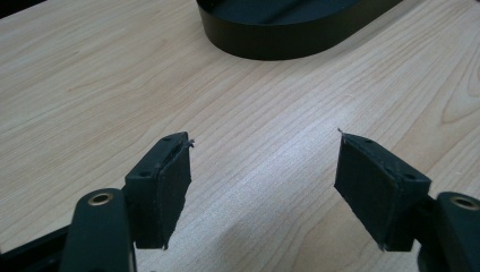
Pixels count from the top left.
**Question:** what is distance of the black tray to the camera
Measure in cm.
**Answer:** About 18.1 cm.

